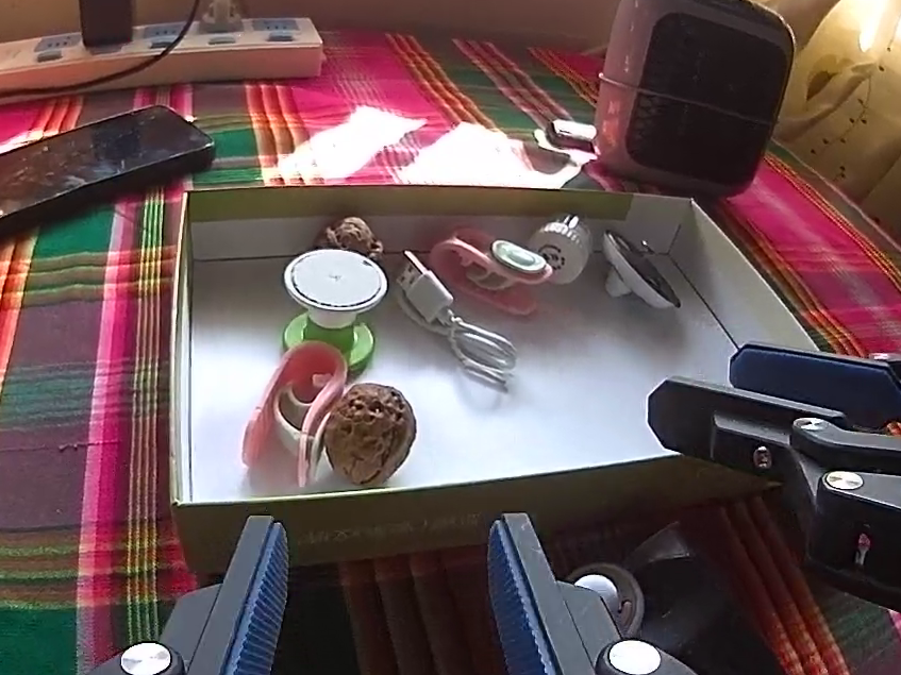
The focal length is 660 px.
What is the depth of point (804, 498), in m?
0.102
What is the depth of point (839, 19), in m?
0.510
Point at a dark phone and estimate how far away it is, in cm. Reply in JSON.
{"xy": [121, 154], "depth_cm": 30.4}
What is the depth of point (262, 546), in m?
0.107
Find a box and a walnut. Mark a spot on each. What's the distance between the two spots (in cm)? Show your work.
Box: pixel (565, 448), depth ≈ 21.9 cm
Walnut: pixel (370, 428), depth ≈ 18.0 cm
Offset in the image plane ≈ 6.7 cm
Depth offset = 21.9 − 18.0 = 3.9 cm
Straight-line distance = √(offset in the image plane² + depth offset²) = √(6.7² + 3.9²) = 7.8 cm
